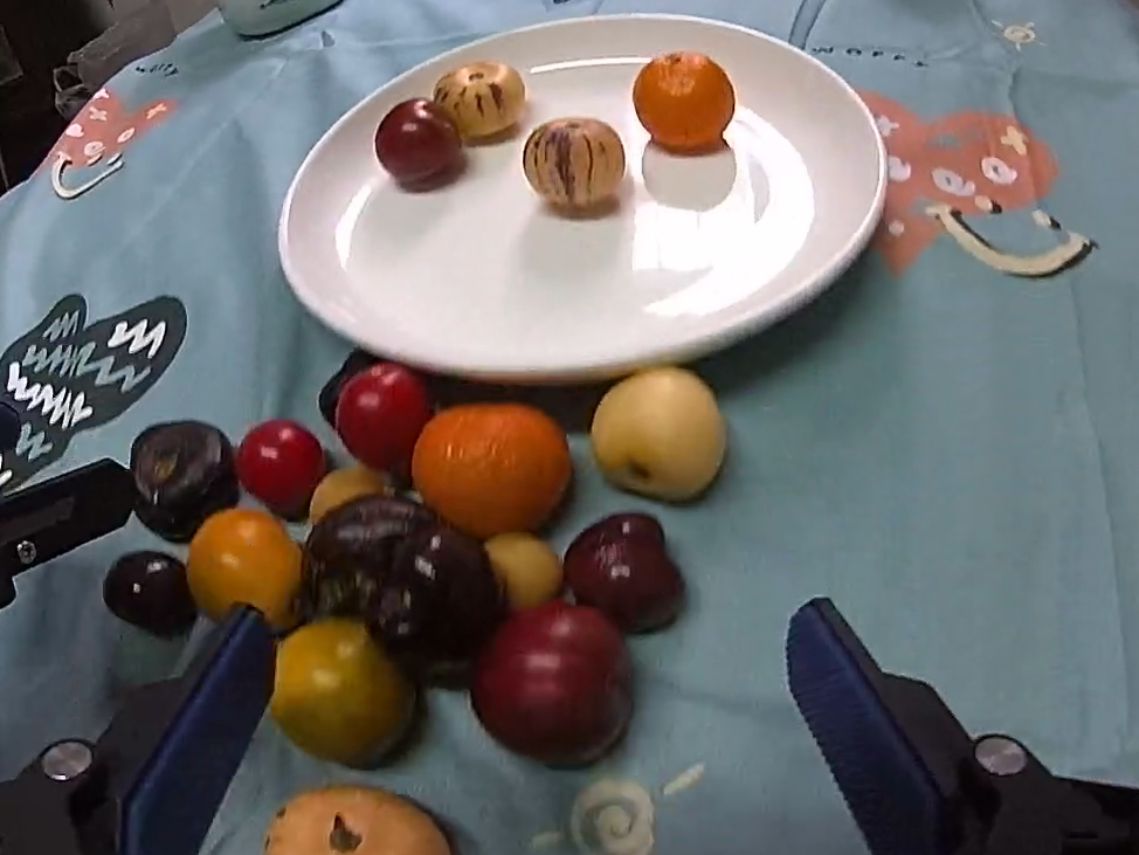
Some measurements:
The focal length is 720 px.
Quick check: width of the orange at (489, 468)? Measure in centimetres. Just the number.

4.5

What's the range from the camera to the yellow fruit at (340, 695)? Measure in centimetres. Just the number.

16.2

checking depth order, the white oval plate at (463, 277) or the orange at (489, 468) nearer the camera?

orange

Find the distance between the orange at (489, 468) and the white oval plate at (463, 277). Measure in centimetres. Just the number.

11.4

